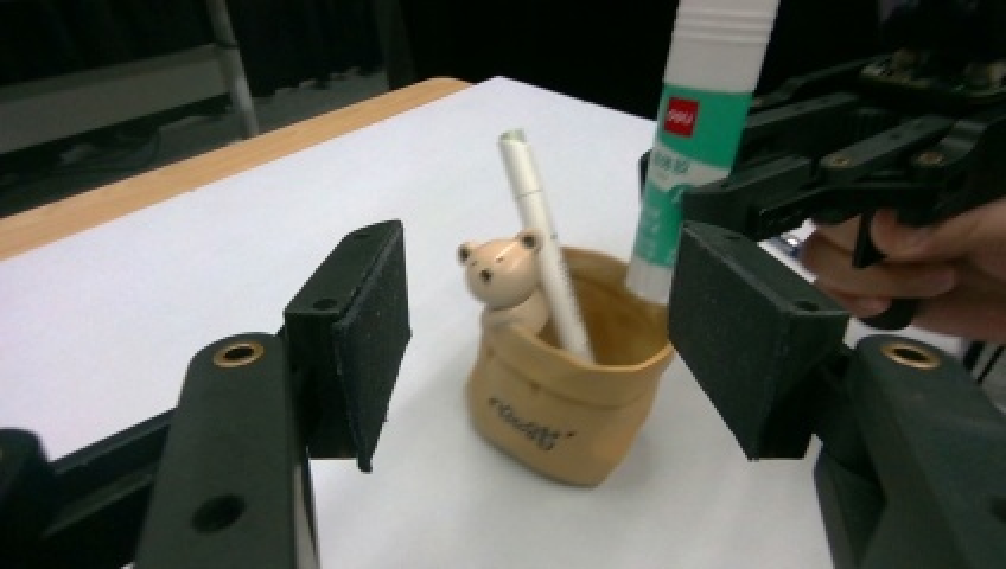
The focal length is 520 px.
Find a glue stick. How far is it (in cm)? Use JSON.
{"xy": [722, 27], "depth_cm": 13.8}
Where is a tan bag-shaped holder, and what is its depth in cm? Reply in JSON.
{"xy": [561, 408], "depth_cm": 19.3}
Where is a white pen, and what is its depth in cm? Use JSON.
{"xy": [518, 160], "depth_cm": 21.3}
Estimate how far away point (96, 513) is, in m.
0.061
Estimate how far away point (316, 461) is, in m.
0.229
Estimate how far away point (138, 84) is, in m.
1.473
